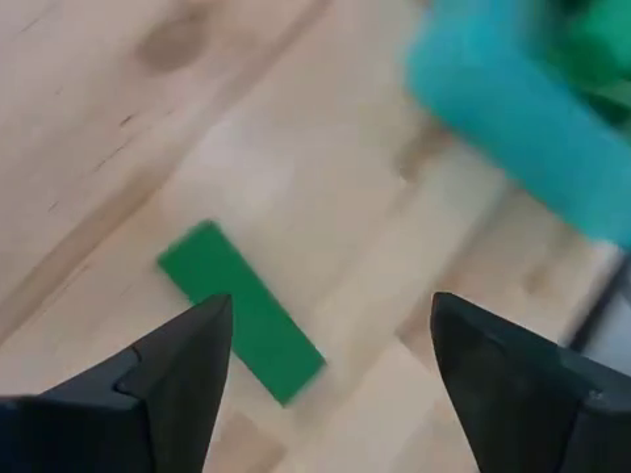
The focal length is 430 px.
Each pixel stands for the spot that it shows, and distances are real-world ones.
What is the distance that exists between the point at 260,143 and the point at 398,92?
7.3cm

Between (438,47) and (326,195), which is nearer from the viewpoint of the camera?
(438,47)

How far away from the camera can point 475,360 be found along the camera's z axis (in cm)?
8.5

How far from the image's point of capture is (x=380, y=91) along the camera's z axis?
198 mm

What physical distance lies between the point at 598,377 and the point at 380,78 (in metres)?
0.16

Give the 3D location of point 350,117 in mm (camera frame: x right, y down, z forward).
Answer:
(15, -53, 192)

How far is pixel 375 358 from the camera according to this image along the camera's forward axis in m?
0.20

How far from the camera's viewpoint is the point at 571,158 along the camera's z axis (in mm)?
178

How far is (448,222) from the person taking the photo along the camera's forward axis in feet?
0.71

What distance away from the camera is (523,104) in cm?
16.1

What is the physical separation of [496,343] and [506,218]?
171 mm

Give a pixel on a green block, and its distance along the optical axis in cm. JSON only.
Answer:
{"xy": [243, 309], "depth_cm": 16.6}

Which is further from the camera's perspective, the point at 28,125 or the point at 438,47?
the point at 438,47

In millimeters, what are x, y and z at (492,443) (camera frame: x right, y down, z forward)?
(33, 39, 80)

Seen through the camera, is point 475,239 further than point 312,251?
Yes

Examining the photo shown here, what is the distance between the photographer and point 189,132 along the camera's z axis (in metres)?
0.16

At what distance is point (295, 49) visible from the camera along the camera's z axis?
0.18 m

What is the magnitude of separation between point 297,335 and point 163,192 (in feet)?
0.26
